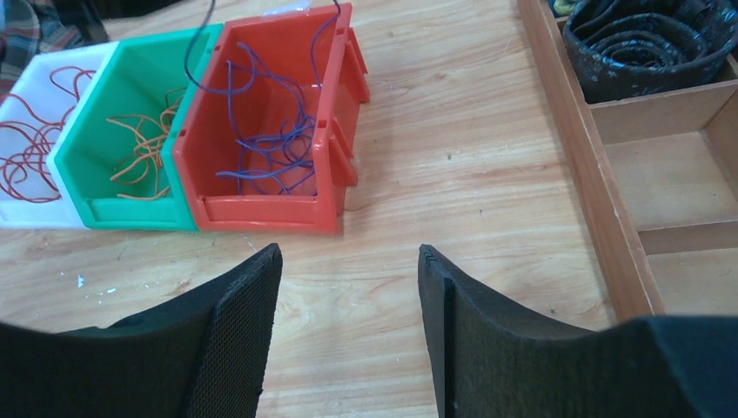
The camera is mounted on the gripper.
Input: Relative to my fingertips, how far to the side is the white plastic bin at [23, 215]? Use a full sentence.
Output: To be in line with the white plastic bin at [23, 215], the fingertips should slide 321 mm left.
Input: The white plastic bin at [23, 215] — how far ahead of the fingertips along the approach axis? Use a full sentence.
Output: The fingertips would draw even with the white plastic bin at [23, 215] after a forward move of 140 mm.
